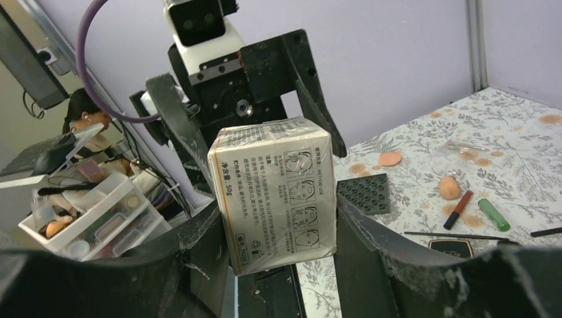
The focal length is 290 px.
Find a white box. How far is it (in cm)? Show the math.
Position in the image: (270, 157)
Edges: (219, 205), (334, 179)
Size in the image = √((334 − 219)² + (205 − 179)²) = 118 px
Real size ≈ 4.7 cm
Distance = focal length × real size ÷ size in the image = 290 × 4.7 ÷ 118 = 11.6 cm
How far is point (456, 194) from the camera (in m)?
0.568
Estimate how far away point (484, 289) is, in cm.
4.0
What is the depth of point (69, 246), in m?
0.686
